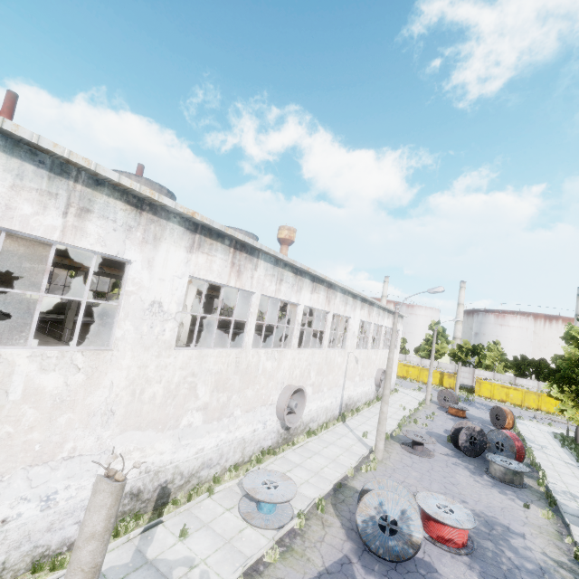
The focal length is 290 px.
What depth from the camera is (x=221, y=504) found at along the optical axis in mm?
10633

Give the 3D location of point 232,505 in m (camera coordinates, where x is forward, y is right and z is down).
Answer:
(10.68, -2.12, 7.96)

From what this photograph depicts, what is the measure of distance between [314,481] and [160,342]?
958 cm

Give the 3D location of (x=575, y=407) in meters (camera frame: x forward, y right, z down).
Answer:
(19.28, 19.07, 7.86)

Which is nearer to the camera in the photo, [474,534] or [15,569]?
[15,569]

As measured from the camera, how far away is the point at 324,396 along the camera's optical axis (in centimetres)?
2034

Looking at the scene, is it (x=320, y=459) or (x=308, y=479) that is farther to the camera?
(x=320, y=459)

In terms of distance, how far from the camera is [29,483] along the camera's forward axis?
6934 millimetres

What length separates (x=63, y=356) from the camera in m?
7.29

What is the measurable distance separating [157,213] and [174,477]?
9.19 metres

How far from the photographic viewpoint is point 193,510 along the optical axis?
1007 centimetres

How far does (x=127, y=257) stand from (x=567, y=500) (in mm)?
24152

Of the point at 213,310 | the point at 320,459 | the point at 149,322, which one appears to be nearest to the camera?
the point at 149,322

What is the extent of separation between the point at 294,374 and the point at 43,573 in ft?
38.3

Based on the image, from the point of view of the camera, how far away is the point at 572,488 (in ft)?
56.4

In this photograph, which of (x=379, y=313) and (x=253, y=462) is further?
(x=379, y=313)

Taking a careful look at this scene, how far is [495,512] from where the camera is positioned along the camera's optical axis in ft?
43.2

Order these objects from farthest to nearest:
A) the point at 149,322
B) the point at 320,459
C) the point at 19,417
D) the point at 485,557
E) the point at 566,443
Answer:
the point at 566,443 > the point at 320,459 > the point at 485,557 > the point at 149,322 > the point at 19,417

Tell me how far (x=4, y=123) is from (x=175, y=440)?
9926mm

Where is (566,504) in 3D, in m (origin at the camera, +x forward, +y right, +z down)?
(15.07, 14.43, 11.18)

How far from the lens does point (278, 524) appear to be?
1002cm

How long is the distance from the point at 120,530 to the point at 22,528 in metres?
2.54

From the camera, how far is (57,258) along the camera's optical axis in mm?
19500
